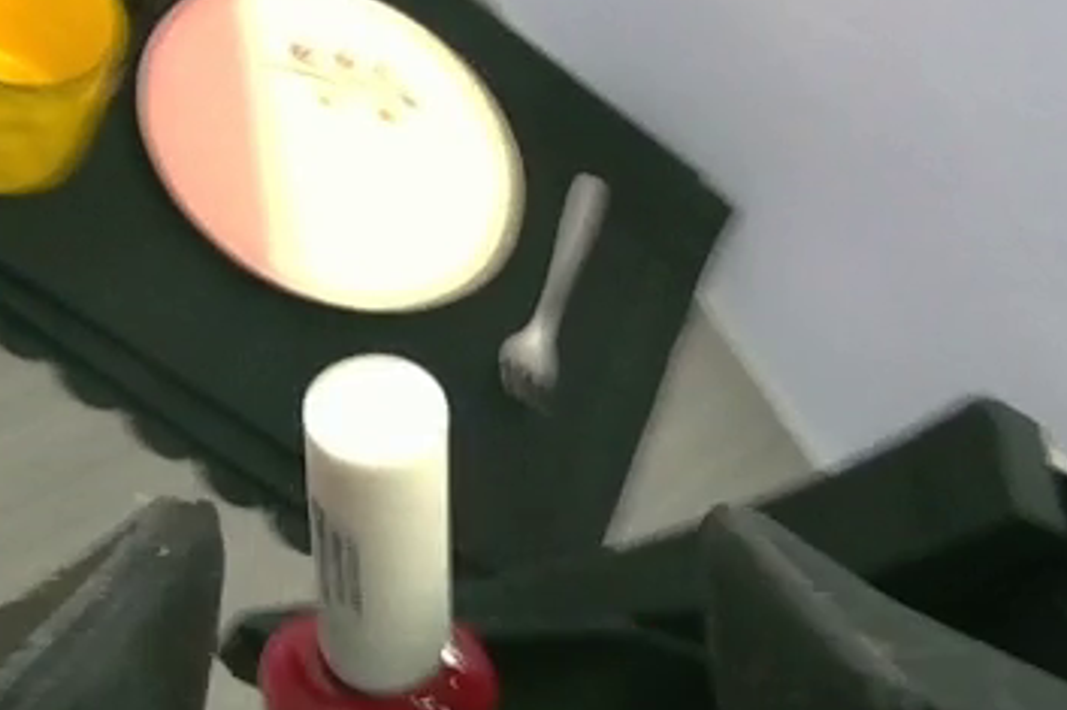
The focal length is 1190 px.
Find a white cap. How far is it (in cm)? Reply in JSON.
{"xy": [376, 409], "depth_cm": 12.1}
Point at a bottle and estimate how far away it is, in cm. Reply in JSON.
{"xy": [370, 681], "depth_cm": 14.9}
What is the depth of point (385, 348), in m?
0.595
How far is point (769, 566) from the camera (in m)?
0.119
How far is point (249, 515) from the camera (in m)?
0.533
